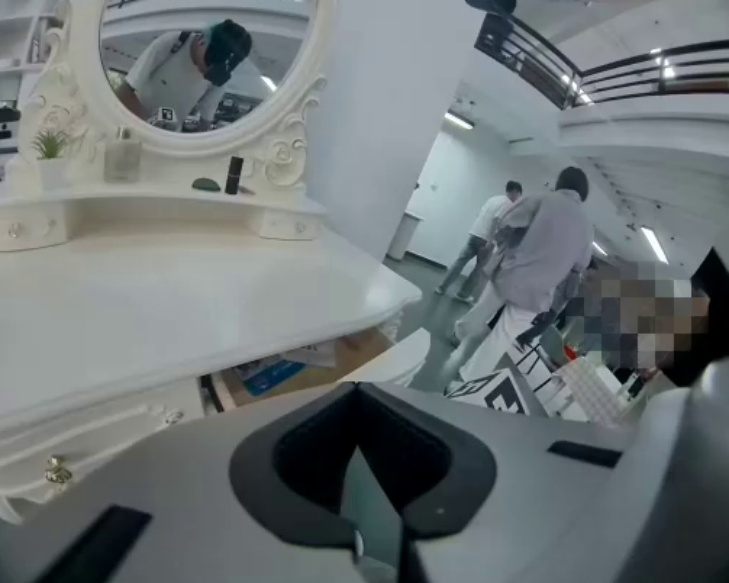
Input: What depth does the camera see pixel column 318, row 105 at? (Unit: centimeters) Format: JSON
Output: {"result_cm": 44.0}
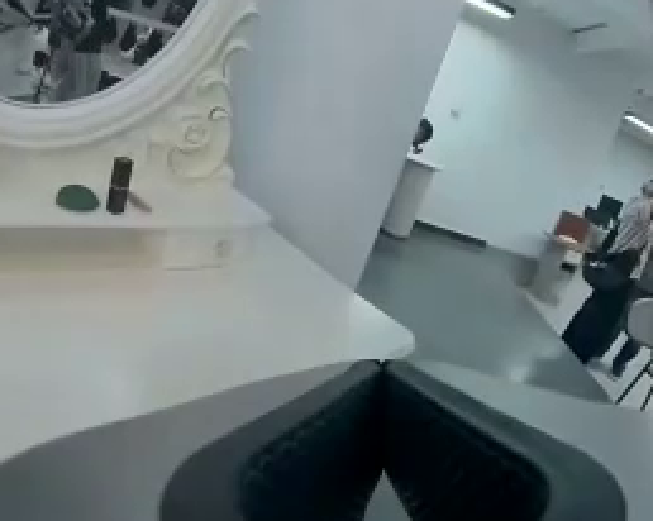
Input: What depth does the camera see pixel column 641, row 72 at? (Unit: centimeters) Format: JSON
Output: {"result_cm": 291.7}
